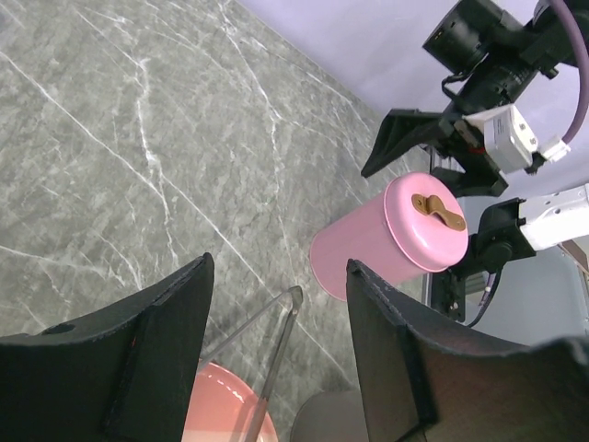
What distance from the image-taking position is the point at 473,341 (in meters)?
0.068

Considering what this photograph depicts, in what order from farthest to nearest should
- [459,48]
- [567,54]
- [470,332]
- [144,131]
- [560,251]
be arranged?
[560,251]
[144,131]
[459,48]
[567,54]
[470,332]

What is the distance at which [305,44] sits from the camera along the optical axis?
0.667 meters

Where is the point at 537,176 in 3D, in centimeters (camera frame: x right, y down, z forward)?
(53.3, -10.3, 77.9)

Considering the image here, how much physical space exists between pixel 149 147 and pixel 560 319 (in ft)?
2.873

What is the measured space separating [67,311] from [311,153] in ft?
1.248

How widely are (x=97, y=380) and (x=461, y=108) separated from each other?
409 millimetres

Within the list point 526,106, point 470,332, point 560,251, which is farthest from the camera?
point 560,251

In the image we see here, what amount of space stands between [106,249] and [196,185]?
0.125m

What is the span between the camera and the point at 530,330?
69.1 cm

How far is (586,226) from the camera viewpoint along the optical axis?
17.60 inches

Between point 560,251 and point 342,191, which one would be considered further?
point 560,251

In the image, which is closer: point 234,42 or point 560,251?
point 234,42

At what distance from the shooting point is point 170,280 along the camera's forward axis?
114 mm

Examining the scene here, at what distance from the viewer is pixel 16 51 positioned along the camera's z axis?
373 mm

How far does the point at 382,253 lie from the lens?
377 mm

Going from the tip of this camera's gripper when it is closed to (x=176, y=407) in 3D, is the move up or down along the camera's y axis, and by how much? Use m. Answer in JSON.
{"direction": "down", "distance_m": 0.037}

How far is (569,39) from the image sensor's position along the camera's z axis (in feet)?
1.051

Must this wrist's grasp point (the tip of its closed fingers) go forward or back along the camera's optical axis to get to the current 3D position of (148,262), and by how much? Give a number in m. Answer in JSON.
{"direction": "forward", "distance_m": 0.211}

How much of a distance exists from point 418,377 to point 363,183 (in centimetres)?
54.4

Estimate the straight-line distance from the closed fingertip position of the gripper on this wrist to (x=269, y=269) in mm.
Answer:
287

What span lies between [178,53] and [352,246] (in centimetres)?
35.3

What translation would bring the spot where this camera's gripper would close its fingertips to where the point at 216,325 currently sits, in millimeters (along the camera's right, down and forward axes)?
(-73, 88, 223)

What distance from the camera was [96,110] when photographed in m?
0.395

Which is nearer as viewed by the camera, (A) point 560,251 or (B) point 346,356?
(B) point 346,356

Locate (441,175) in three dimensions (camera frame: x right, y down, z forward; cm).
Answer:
(18.4, -6.0, 44.6)

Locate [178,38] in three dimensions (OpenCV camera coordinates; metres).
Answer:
(-0.162, -0.261, 0.503)
